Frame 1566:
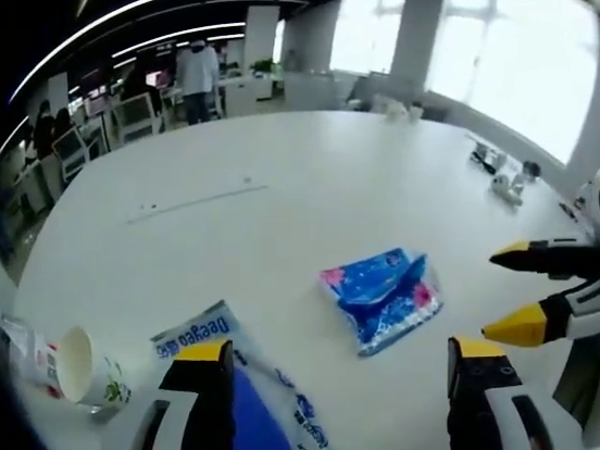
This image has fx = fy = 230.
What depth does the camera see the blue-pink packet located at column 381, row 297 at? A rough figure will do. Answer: 9 inches
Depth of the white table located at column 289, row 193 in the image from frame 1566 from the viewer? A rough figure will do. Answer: 16 inches
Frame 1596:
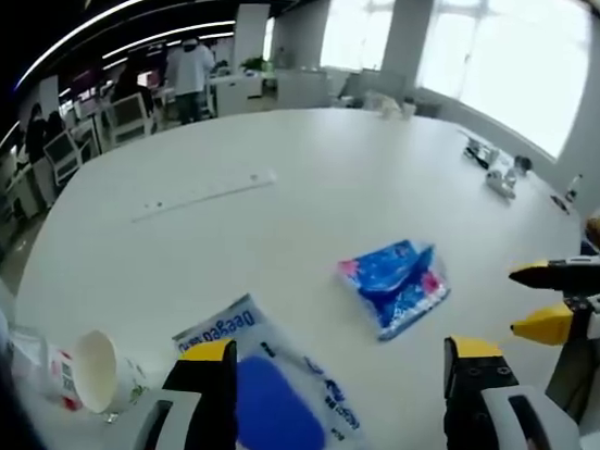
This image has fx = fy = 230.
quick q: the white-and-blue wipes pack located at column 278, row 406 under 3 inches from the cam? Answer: No
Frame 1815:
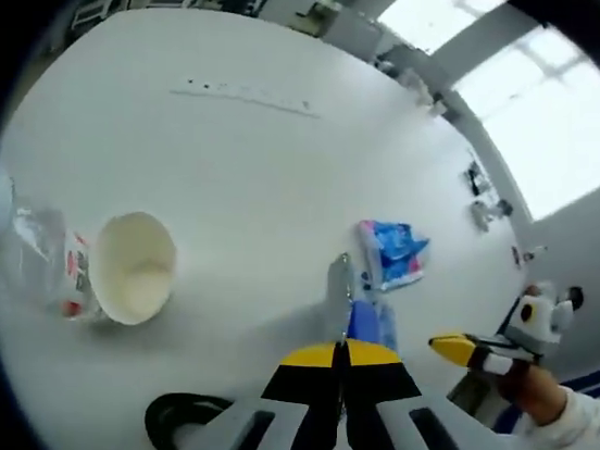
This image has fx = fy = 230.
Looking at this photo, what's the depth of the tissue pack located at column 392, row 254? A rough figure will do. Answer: 12 inches
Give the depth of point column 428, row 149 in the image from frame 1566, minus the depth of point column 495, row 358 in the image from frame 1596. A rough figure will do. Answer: 25 inches
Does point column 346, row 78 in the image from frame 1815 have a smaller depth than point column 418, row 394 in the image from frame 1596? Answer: No
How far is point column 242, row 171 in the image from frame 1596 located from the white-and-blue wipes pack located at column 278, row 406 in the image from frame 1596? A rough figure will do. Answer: 17 inches
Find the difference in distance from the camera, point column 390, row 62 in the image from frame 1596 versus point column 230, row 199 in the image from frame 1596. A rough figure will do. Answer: 68 inches
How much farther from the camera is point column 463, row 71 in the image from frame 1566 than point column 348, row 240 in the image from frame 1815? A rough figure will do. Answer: 45 inches
